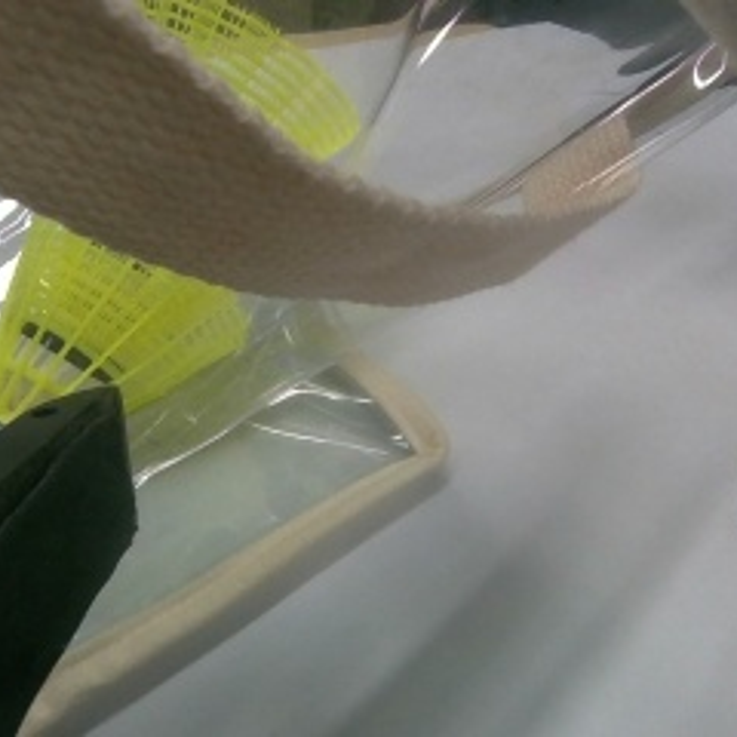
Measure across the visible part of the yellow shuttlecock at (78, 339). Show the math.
True size ≈ 4.6 cm
Edges: (3, 312), (185, 378)
Size in the image = √((185 − 3)² + (378 − 312)²) = 194 px
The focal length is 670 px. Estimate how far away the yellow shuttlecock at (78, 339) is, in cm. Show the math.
Depth = focal length × true size ÷ size in the image = 670 × 4.6 ÷ 194 = 15.9 cm
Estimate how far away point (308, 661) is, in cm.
14.5
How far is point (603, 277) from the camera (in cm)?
29.6
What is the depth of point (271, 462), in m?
0.18
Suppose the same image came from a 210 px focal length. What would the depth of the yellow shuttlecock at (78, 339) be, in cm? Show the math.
Depth = focal length × true size ÷ size in the image = 210 × 4.6 ÷ 194 = 5.0 cm
